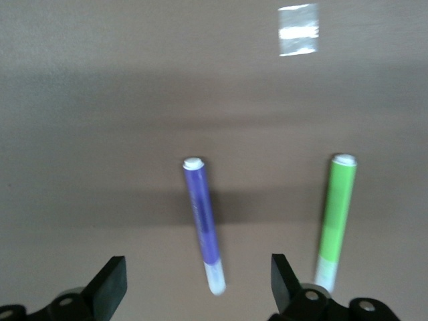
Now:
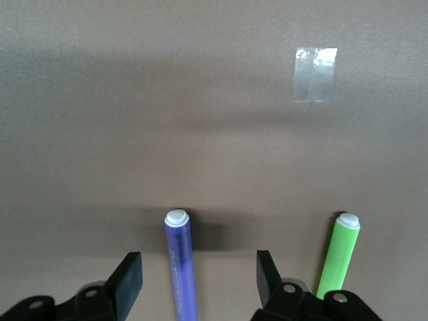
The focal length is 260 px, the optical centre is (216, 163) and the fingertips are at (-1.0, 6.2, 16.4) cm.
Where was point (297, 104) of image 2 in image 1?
[286, 58]
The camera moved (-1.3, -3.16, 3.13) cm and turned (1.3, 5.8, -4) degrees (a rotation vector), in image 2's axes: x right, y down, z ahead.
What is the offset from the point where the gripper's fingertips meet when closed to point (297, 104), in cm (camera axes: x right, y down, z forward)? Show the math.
In image 1: (286, 58)
Lens distortion: small
Corrected for the turn = (286, 58) rotated by (-1.3, -5.8, 4) degrees = (265, 71)
Disparity in y = 71 - 104 = -33 px
Pixels from centre = 71 - 163 = -92 px
Depth = (focal length × move down - pixels from centre × move ahead) / disparity = (260 × (-3.16) - (-92) × 3.13) / (-33) = (-821.6 - (-287.96)) / (-33) = -533.64 / (-33) = 16.2 cm
Right of the camera = (x - centre x) × depth / focal length = (297 - 216) × 16.2 / 260 = 5.0 cm
Down from the camera = (y - centre y) × depth / focal length = (104 - 163) × 16.2 / 260 = -3.7 cm
Offset = (right, down, depth) - fingertips = (5.0, -3.7, 16.2) - (-1.0, 6.2, 16.4) = (6.0, -9.9, -0.2) cm
Would the fingertips close on that exact spot? no
